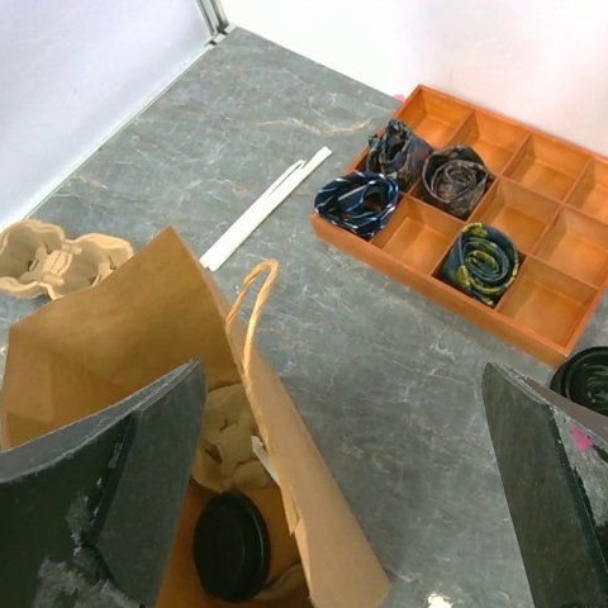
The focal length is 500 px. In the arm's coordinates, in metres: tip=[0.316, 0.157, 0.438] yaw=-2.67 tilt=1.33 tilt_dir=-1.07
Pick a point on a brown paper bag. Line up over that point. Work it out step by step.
Brown paper bag: pixel (100, 342)
Going straight down, the gripper lands at: (392, 501)
Error right in the image ≈ -0.202 m
Error up in the image ≈ 0.091 m
Image right, in the arm's axes = (cos(yaw), sin(yaw)) = (cos(-2.67), sin(-2.67)) = (-0.891, -0.454)
Image up, in the arm's axes = (-sin(yaw), cos(yaw)) = (0.454, -0.891)
Move = error right · image right + error up · image up = -0.202 · (-0.891, -0.454) + 0.091 · (0.454, -0.891) = (0.221, 0.011) m
New position = tip + move = (0.316, 0.157) + (0.221, 0.011) = (0.537, 0.168) m
Length of the move = √(0.221² + 0.011²) = 0.221 m
Already lined up (within 0.02 m)? 0.221 ≥ 0.02, so no
